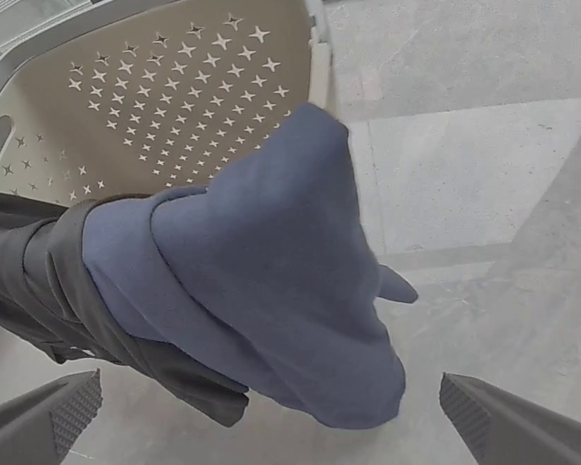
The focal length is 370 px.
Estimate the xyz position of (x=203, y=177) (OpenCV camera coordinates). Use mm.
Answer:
(-136, -87, 562)

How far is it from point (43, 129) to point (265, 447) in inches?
19.08

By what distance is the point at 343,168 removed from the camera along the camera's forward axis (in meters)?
0.150

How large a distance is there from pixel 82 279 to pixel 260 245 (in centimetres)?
10.2

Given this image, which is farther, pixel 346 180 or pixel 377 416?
pixel 377 416

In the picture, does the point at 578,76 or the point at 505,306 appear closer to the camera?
the point at 505,306

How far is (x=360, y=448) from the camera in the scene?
15.80 inches

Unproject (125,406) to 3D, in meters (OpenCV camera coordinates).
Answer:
(-0.238, 0.263, 0.485)

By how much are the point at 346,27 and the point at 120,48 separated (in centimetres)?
53.5

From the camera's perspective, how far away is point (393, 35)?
0.660 metres

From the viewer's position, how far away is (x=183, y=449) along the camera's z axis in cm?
44.5

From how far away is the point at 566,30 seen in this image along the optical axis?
56.2 centimetres

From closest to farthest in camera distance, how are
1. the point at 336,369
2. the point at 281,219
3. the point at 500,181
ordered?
1. the point at 281,219
2. the point at 336,369
3. the point at 500,181

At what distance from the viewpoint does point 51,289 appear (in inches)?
8.29

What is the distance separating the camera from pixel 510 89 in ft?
1.783

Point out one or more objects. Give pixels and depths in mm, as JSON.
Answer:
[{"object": "navy garment", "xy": [246, 273], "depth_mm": 162}]

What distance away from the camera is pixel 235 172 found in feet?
0.500

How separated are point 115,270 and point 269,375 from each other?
139mm
